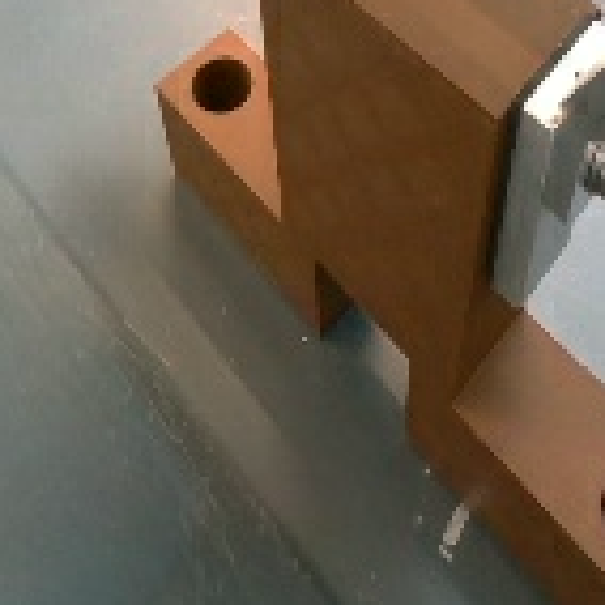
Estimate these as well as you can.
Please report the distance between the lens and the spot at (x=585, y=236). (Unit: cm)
It's roughly 21.7 cm from the lens.
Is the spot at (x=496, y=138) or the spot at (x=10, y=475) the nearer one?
The spot at (x=496, y=138) is closest.
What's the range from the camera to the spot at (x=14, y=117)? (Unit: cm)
Roughly 25.2 cm from the viewpoint.
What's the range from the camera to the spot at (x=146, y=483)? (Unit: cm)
It's 15.9 cm away.
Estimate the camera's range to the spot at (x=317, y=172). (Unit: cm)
15.5 cm or so.
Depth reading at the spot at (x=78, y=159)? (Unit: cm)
24.2 cm from the camera.
